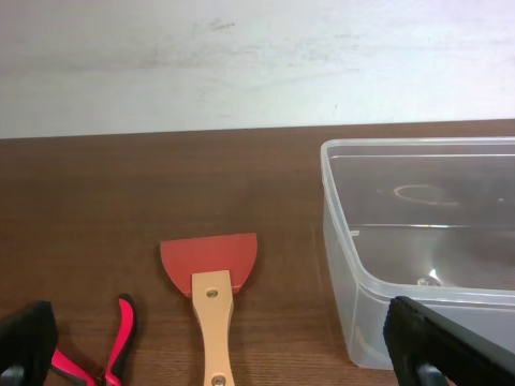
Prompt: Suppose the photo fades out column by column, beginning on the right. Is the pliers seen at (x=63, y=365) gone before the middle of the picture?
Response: no

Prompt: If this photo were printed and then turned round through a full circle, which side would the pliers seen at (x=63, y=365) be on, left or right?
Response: left

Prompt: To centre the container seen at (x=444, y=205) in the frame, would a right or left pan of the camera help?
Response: right

